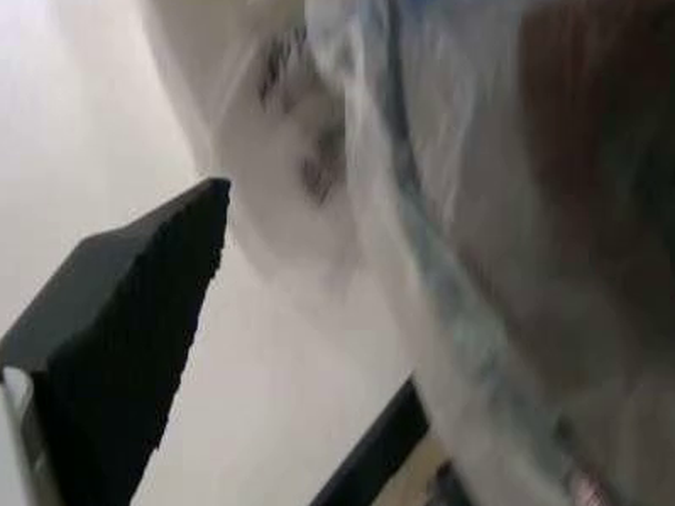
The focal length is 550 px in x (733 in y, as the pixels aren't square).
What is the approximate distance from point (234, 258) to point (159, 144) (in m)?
0.09

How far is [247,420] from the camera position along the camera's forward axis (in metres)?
0.49

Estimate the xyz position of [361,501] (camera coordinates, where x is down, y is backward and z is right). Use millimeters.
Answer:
(180, -550, 25)

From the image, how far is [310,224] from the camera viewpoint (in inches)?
16.22

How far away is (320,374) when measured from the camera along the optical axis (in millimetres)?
504

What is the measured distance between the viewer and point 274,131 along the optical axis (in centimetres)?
38.7

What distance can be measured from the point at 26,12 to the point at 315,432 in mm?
335

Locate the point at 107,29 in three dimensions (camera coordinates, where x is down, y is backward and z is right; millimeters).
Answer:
(-110, -368, -149)

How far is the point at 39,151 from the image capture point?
0.38 metres

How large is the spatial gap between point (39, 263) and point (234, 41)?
0.17 m

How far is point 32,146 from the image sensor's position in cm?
37.4

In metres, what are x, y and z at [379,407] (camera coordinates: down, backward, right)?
(0.110, -0.538, 0.042)

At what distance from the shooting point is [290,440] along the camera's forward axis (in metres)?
0.51

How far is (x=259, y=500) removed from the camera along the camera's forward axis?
515mm

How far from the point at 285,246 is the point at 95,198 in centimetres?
13.1

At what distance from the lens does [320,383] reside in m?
0.51
